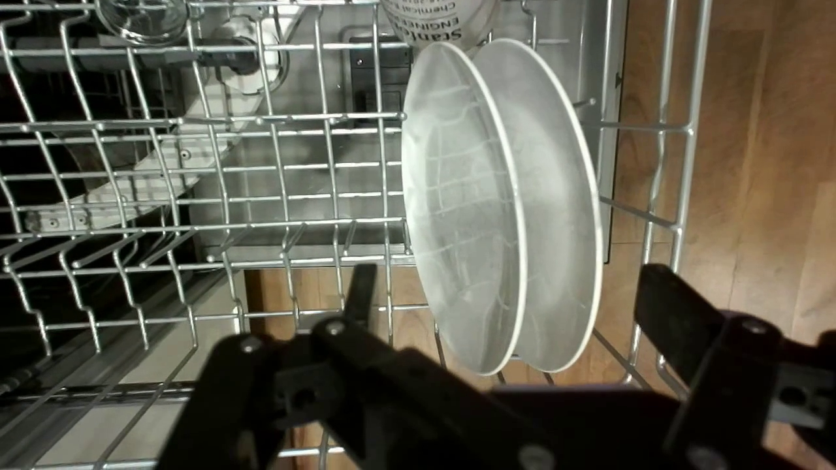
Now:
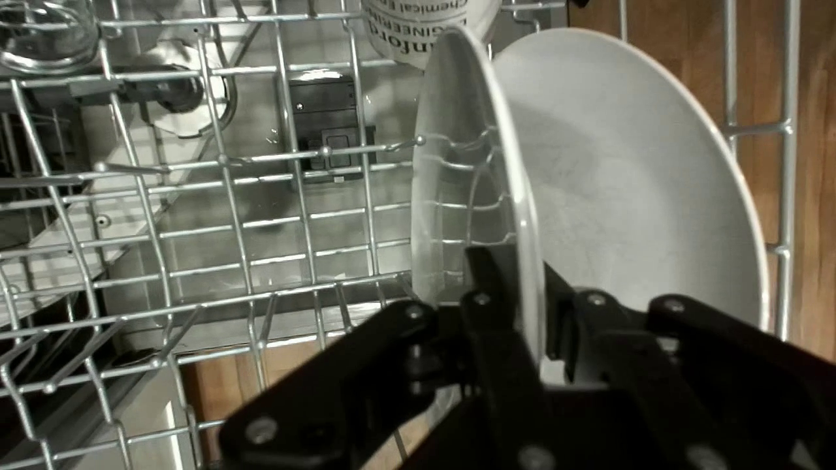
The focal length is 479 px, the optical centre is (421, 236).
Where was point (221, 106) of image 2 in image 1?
[274, 71]
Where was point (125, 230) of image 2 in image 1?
[200, 163]
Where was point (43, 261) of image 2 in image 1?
[144, 180]
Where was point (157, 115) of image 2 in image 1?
[227, 76]
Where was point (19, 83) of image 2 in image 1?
[132, 50]
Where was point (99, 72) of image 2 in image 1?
[186, 44]
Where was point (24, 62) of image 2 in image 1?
[136, 36]
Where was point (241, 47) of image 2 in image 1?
[294, 22]
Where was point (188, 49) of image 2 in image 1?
[252, 25]
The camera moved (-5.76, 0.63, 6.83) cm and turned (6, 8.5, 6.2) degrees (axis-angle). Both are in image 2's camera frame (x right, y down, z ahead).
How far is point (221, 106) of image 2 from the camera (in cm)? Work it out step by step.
Same point in image 1: (274, 71)
Lens distortion: small
Without the rotation = (274, 71) rotated by (-6, -8.5, -6.2) degrees = (182, 138)
Disparity in x = 182 - 221 = -39 px
Pixels from centre = 182 - 421 = -239 px
Depth = (focal length * move right - pixels from centre * move ahead) / disparity = (479 * (-5.76) - (-239) * 6.83) / (-39) = (-2759.04 - (-1632.37)) / (-39) = -1126.67 / (-39) = 28.9 cm
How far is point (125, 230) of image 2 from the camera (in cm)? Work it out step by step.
Same point in image 1: (200, 163)
Lens distortion: small
Without the rotation = (200, 163) rotated by (-6, -8.5, -6.2) degrees = (105, 240)
Disparity in x = 105 - 125 = -20 px
Pixels from centre = 105 - 421 = -316 px
Depth = (focal length * move right - pixels from centre * move ahead) / disparity = (479 * (-5.76) - (-316) * 6.83) / (-20) = (-2759.04 - (-2158.28)) / (-20) = -600.76 / (-20) = 30.0 cm
